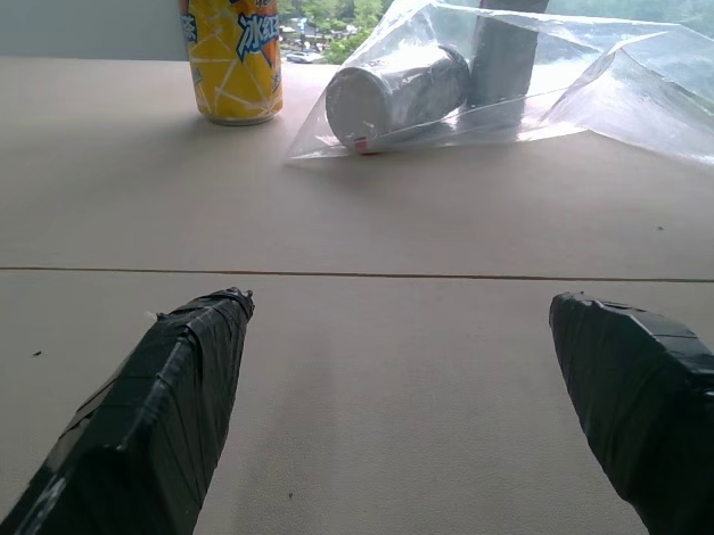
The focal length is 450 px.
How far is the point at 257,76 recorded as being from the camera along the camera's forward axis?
0.315m

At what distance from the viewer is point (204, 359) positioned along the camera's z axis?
0.237 ft

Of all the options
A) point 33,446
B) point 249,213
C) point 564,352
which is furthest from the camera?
point 249,213

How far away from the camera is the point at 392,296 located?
17.5 centimetres

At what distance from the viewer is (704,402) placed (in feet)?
0.194

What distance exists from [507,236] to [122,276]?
17.1cm

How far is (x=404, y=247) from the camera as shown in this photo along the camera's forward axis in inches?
7.98

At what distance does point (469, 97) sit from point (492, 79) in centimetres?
1.8

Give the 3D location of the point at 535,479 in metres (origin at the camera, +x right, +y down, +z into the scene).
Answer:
(0.045, 0.054, 0.113)

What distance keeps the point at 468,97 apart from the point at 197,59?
18.7 centimetres

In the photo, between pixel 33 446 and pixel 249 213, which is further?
pixel 249 213

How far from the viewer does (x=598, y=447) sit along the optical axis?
8.0 centimetres

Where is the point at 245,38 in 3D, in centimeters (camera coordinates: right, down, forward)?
(-7.4, -15.3, 29.6)

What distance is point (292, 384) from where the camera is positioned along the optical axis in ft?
0.452

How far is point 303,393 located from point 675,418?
96 millimetres

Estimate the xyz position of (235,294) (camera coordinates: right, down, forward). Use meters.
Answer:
(-0.026, 0.006, 0.095)

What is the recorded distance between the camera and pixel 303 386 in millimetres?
137

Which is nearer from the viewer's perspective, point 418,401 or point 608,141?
point 418,401

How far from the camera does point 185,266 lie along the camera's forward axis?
7.40 inches

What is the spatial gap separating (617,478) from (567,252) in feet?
0.470

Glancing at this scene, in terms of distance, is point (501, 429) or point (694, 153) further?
point (694, 153)

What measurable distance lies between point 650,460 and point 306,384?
0.093 metres

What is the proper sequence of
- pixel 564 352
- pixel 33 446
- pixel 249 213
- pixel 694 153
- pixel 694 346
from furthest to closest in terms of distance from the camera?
pixel 694 153 > pixel 249 213 > pixel 33 446 > pixel 564 352 > pixel 694 346
